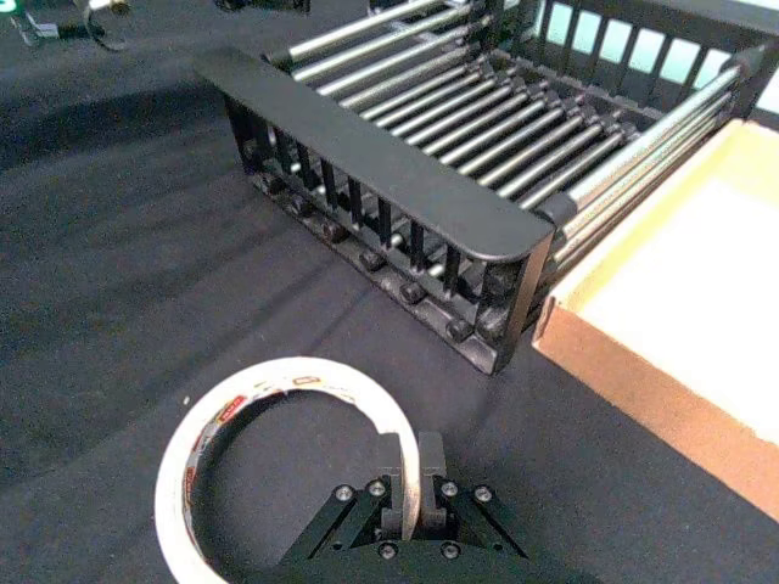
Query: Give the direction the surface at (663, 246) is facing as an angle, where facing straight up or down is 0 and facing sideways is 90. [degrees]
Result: 1
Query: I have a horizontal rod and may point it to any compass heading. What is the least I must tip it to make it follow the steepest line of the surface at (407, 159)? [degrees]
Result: 2
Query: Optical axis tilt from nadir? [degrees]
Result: 41
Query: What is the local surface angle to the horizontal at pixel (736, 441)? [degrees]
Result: 89
